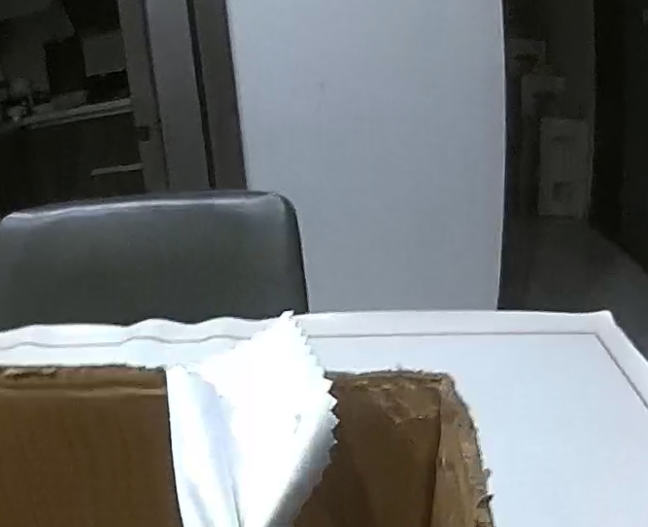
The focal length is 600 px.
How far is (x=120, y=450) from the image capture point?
0.188m

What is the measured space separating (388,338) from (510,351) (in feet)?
0.348

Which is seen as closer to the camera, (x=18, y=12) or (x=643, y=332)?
(x=643, y=332)

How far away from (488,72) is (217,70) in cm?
58.4

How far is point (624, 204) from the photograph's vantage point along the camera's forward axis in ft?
9.456

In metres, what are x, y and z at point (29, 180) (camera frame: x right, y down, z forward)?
(-1.698, -0.555, 3.227)

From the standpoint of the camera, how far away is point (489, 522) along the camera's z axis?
117 millimetres

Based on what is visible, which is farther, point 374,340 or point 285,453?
point 374,340

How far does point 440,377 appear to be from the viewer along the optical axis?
0.562 ft

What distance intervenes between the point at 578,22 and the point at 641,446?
11.014 feet

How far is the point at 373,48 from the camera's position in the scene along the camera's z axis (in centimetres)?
123.1

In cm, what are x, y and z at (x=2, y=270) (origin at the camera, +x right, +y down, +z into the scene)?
(-35.5, -0.4, 60.3)

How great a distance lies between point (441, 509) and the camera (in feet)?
0.542

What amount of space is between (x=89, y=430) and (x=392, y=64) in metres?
1.188

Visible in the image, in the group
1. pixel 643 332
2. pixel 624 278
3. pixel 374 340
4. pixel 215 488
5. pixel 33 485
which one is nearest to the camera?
pixel 215 488

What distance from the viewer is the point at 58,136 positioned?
3.191 metres

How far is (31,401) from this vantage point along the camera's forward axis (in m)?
0.185

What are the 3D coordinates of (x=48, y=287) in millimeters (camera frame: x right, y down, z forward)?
(-294, 18, 597)

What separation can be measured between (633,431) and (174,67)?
130.2cm

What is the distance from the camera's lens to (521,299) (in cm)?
231.1

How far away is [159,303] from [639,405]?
450mm

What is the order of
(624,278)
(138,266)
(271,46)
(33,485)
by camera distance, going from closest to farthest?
(33,485), (138,266), (271,46), (624,278)

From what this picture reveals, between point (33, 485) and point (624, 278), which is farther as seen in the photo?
point (624, 278)
